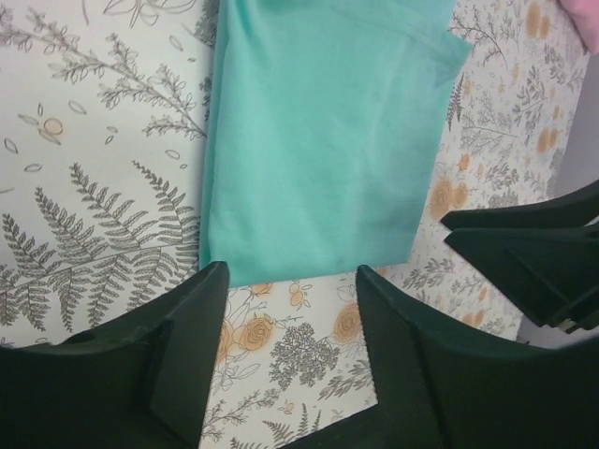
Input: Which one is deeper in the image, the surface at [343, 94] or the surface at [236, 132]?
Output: surface at [343, 94]
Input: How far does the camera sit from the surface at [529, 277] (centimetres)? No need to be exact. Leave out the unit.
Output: 24
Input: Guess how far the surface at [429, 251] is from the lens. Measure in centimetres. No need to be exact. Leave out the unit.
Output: 41
